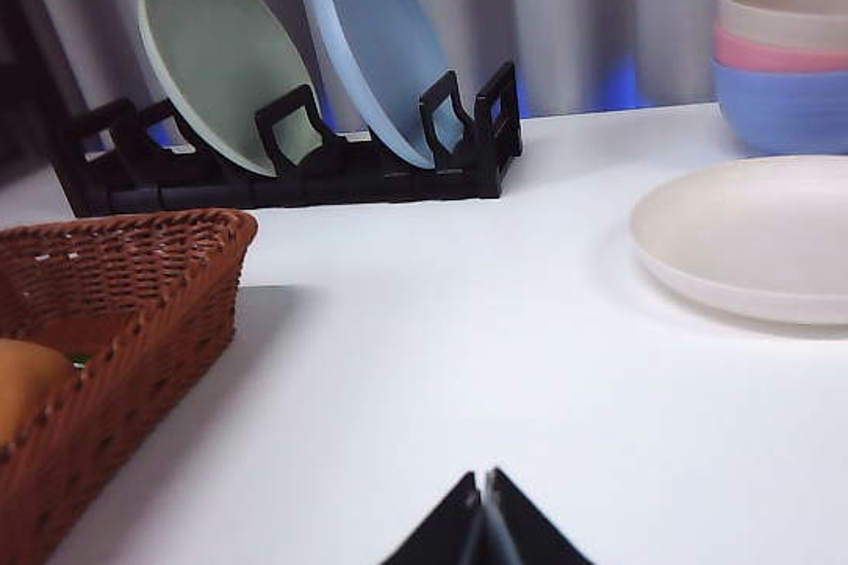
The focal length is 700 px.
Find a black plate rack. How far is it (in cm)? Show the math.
Pixel: (133, 176)
Edges: (57, 172), (520, 128)
Apparent span = √((520 − 57)² + (172 − 128)²) = 465 px
Actual span ≈ 41.3 cm
Distance = focal length × actual span / apparent span = 700 × 41.3 / 465 = 62.2 cm
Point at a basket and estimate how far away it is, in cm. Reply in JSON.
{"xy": [133, 291], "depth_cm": 43.0}
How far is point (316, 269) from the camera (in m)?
0.492
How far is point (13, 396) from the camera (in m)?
0.270
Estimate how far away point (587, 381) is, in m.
0.341
